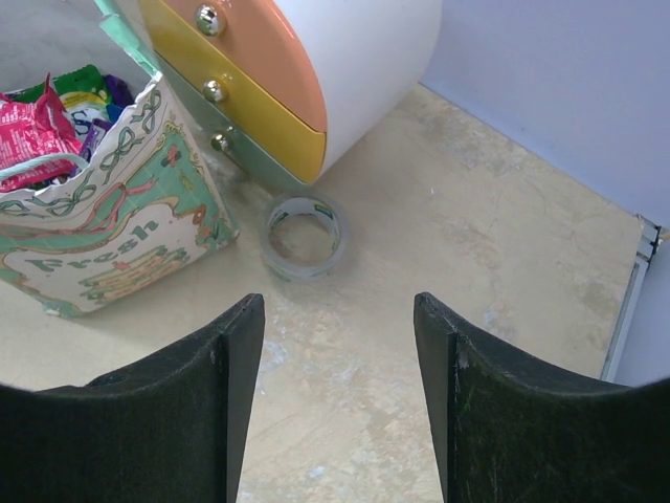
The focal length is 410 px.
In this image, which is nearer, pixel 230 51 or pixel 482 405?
pixel 482 405

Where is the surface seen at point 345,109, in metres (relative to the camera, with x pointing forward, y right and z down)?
(0.333, 0.003, -0.120)

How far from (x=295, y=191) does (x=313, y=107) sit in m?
0.13

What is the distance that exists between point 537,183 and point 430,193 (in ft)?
0.53

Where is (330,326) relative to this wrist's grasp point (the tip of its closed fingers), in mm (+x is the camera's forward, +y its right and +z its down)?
(305, -12, 61)

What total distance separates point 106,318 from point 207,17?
30.2 centimetres

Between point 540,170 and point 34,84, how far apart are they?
23.24 inches

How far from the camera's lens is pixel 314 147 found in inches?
13.44

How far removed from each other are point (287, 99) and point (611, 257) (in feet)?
1.59

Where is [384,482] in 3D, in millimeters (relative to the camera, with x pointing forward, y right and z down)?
(414, 43, 228)

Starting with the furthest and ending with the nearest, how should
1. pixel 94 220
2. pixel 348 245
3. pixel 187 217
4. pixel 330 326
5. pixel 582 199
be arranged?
pixel 582 199
pixel 348 245
pixel 330 326
pixel 187 217
pixel 94 220

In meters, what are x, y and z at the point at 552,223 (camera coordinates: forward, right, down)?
(0.551, 0.283, -0.045)

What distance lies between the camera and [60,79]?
1.089 ft

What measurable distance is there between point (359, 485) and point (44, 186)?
388 millimetres

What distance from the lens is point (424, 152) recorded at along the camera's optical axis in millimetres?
550

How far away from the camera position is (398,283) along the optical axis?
0.48 m

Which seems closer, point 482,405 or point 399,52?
point 482,405

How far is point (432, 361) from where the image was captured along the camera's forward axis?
0.12 metres

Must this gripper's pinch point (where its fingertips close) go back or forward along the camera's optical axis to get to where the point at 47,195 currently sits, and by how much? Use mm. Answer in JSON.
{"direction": "forward", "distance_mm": 45}

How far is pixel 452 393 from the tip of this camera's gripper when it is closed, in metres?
0.06

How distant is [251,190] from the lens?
19.25 inches

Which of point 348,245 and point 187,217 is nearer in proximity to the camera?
point 187,217

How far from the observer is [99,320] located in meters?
0.41

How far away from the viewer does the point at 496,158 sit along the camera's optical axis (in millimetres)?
568

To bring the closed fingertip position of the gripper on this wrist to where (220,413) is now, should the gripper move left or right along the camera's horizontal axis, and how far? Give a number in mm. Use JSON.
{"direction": "left", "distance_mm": 27}

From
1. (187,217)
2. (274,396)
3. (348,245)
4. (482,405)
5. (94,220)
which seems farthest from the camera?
(348,245)

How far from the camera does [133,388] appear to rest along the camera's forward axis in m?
0.07
